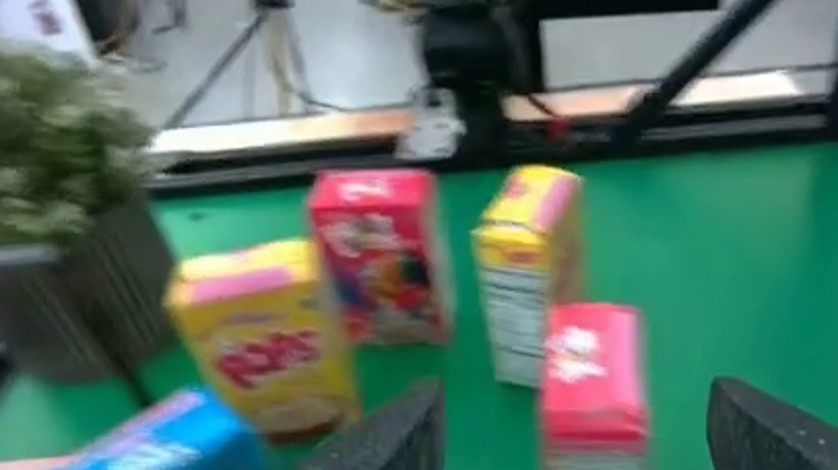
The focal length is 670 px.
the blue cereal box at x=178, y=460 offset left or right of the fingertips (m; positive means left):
0.143
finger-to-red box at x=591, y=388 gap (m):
0.161
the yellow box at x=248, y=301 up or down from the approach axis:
down
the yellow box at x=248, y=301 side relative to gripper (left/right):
left
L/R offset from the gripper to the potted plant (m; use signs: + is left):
0.308
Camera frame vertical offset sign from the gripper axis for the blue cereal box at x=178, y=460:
down
